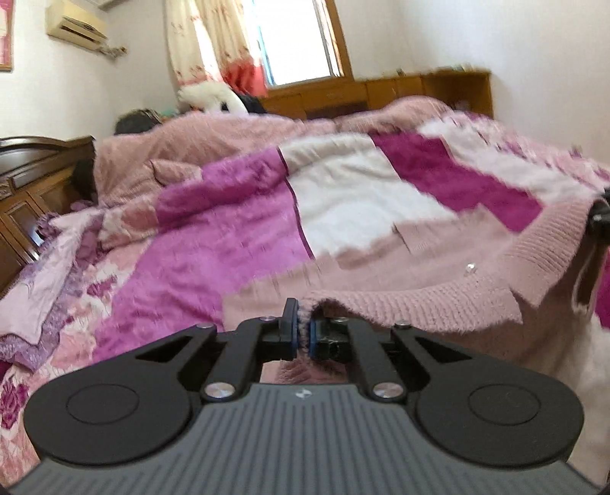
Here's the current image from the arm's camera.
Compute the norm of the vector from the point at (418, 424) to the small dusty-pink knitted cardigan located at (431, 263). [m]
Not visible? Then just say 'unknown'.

0.361

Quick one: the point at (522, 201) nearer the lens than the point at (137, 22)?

yes

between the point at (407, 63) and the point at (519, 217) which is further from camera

point at (407, 63)

